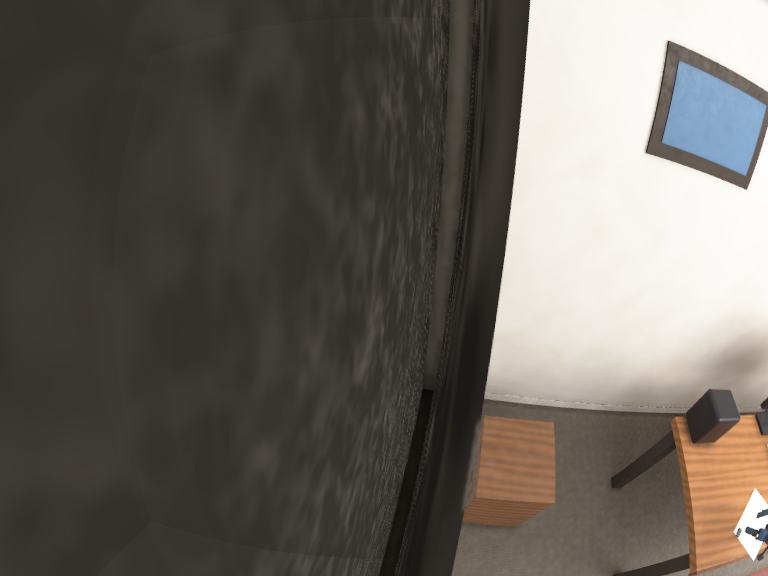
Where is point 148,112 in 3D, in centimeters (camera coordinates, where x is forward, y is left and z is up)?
(6.6, 6.0, 4.5)

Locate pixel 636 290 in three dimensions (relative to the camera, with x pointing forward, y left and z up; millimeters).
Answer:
(1348, -1212, -12)

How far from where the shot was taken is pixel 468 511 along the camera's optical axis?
1.35 metres

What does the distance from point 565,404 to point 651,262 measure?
118.2 centimetres

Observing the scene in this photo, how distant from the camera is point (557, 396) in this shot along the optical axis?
198.1 cm

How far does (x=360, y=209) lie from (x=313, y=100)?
0.392 feet

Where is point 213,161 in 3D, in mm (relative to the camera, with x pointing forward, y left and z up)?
(97, 55, 41)

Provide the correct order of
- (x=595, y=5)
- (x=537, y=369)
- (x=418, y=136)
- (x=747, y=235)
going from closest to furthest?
(x=418, y=136) < (x=595, y=5) < (x=747, y=235) < (x=537, y=369)

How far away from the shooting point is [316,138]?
0.552 ft

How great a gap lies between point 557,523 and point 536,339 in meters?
1.09

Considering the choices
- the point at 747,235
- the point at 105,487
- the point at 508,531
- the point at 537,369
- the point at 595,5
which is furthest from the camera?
the point at 537,369

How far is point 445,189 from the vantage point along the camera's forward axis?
51.40 inches

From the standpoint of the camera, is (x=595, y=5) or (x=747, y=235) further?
(x=747, y=235)

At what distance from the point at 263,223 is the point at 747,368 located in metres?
2.97

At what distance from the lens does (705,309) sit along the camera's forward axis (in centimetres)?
127.7

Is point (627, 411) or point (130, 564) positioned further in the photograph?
point (627, 411)

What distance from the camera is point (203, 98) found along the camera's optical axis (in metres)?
0.08

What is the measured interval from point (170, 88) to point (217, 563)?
0.18m

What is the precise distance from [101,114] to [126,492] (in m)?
0.10

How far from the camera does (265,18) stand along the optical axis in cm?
9.9

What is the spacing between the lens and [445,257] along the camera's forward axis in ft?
4.97

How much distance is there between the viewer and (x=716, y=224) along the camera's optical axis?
1007mm

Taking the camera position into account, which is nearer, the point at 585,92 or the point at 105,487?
the point at 105,487
